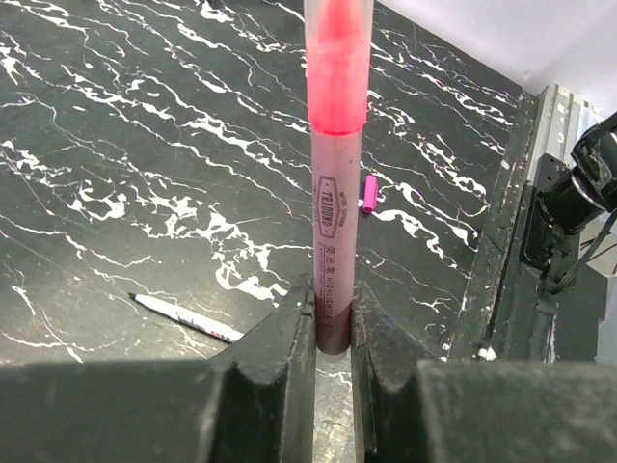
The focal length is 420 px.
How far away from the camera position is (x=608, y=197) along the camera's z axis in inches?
16.27

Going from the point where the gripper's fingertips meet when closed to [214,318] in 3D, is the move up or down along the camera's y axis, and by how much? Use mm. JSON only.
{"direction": "down", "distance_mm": 50}

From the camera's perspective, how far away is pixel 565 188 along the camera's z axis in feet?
1.507

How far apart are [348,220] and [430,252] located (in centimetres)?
34.2

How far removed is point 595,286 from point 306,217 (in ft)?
1.144

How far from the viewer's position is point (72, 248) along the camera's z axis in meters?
0.336

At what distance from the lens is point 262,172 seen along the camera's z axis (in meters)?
0.422

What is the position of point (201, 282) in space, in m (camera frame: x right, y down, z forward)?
(-0.087, 0.041, 0.348)

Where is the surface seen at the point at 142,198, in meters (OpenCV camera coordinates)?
(-0.143, -0.029, 0.373)

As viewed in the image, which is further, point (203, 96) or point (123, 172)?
point (203, 96)

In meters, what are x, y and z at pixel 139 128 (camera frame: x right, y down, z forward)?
(-0.160, -0.098, 0.410)

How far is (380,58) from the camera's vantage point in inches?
22.72

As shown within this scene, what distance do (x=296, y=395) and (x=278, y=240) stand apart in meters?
0.316

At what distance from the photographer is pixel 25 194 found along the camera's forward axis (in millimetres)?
349

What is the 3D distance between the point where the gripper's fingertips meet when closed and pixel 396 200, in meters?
0.317

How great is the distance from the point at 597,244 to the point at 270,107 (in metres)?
0.400

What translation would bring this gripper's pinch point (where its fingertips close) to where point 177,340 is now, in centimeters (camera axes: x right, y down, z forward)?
(-10.7, 6.3, 17.1)

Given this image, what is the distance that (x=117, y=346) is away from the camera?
308mm

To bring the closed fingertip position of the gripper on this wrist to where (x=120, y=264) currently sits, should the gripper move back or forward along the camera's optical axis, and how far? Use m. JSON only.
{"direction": "forward", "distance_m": 0.190}

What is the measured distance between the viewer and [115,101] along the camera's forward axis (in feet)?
1.375

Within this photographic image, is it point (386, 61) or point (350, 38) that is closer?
point (350, 38)

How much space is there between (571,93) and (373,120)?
1.307ft

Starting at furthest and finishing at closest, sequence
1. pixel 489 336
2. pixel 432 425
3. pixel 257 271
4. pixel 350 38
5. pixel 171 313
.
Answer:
pixel 489 336 → pixel 257 271 → pixel 171 313 → pixel 350 38 → pixel 432 425

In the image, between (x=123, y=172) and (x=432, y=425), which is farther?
(x=123, y=172)

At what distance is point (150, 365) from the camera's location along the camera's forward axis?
35mm

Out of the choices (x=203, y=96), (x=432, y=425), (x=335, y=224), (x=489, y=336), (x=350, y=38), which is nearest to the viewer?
(x=432, y=425)

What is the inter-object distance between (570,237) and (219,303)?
0.416 meters
